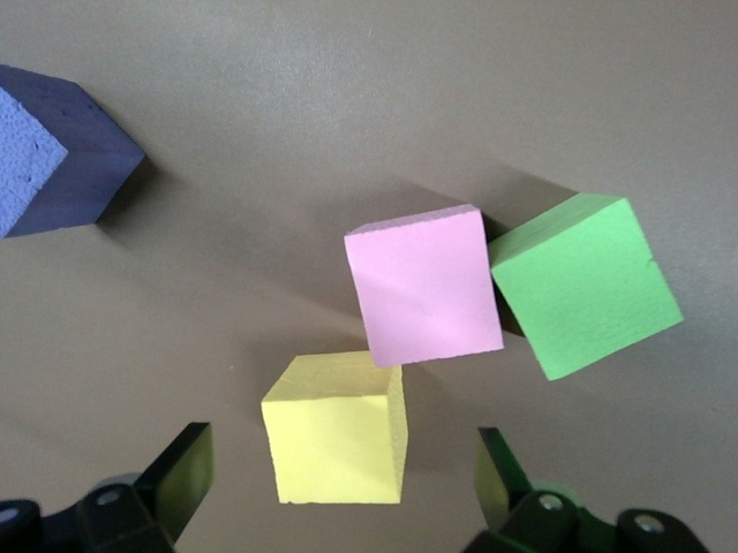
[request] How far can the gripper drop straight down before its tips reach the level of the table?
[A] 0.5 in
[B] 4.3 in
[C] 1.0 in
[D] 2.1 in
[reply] B
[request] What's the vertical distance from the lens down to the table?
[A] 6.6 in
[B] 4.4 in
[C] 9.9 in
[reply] C
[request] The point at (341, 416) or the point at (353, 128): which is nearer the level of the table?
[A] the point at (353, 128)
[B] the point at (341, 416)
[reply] A
